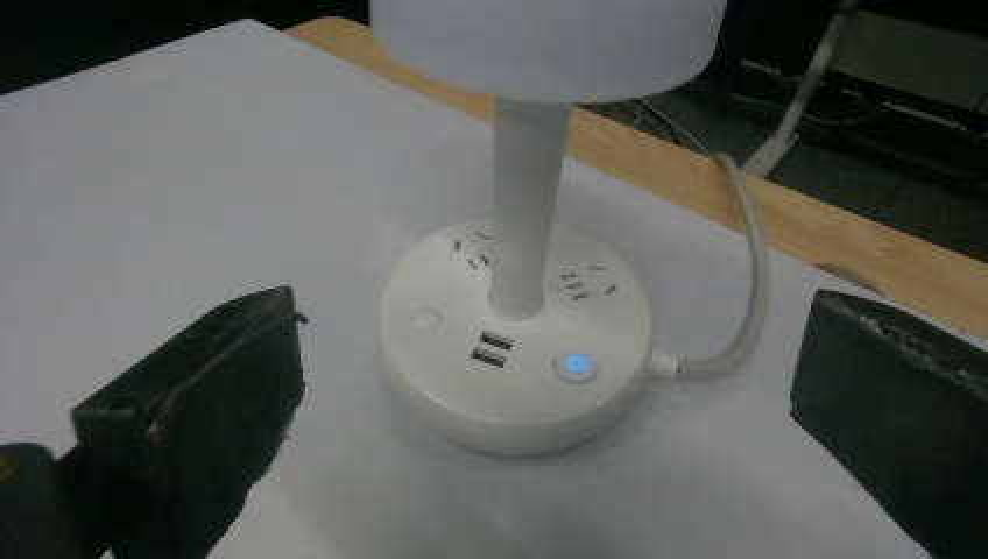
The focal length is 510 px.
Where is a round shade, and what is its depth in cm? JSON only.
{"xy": [539, 52], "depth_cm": 10.3}
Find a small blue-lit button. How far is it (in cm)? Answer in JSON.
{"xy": [574, 364], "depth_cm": 19.4}
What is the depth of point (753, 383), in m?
0.23
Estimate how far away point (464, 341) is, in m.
0.20
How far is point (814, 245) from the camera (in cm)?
32.8
